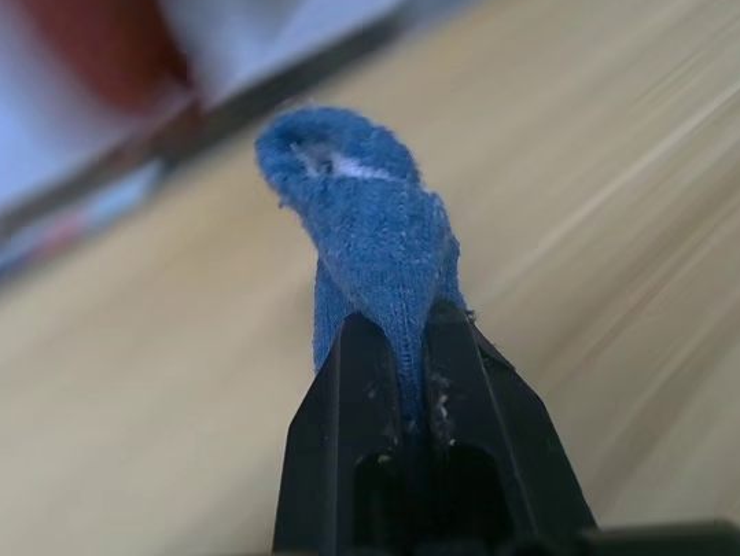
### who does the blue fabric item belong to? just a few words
can't tell from the photo

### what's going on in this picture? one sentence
a black gripper is holding a piece of blue knit fabric that looks like a sock above a blurry light wood surface.

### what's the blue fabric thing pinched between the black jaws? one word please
sock

### Measure how much further back the spot at pixel 560,84 is relative to the spot at pixel 736,516. Answer in centimeters.
8.9

### Camera-to-spot at pixel 637,258 range in centimeters?
16.6

### Please report the distance between the lens and the sock at 383,245. Answer in centimeters.
8.3

